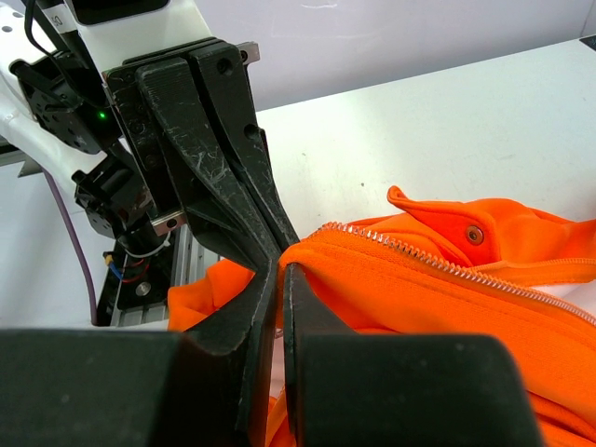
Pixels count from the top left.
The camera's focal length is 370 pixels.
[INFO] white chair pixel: not in the image
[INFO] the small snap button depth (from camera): 0.25 m
